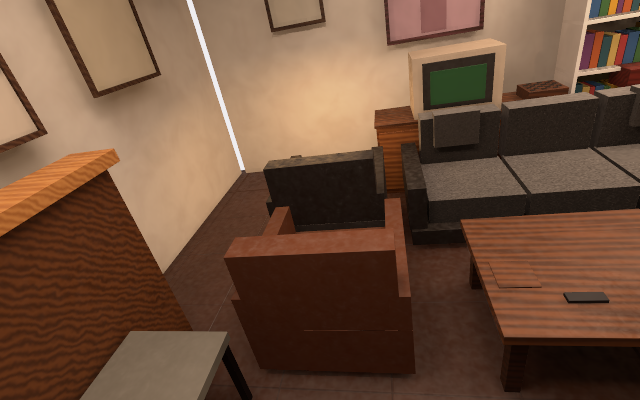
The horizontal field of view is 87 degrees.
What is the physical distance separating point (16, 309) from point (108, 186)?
0.650 m

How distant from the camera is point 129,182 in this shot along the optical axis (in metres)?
2.637

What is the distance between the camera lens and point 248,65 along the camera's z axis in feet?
12.650

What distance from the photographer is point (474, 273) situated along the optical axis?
2.117 m

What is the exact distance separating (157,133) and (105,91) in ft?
2.517

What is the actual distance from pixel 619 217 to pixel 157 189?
3.255 m

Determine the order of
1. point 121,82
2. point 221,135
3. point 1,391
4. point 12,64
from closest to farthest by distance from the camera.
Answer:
point 1,391, point 12,64, point 121,82, point 221,135

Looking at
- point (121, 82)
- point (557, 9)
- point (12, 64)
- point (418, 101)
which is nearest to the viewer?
point (12, 64)

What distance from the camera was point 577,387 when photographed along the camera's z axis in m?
1.580

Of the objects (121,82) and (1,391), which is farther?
(121,82)

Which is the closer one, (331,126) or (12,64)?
(12,64)

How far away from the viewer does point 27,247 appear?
1296mm

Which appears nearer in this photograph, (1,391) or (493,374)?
(1,391)

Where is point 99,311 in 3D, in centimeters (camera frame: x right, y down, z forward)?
(-103.5, 52.3, 158.1)

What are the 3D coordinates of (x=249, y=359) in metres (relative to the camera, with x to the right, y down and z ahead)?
(-0.424, 0.960, 2.028)

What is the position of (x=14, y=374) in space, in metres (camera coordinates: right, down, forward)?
(-1.106, 0.632, 1.219)

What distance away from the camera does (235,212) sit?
3.669 metres

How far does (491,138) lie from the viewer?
2814 mm

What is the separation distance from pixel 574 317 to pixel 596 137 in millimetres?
2051

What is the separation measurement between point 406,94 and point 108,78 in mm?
2841

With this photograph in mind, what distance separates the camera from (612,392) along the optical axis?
1.537 meters

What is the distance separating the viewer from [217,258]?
9.799ft

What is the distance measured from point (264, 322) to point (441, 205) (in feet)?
5.021
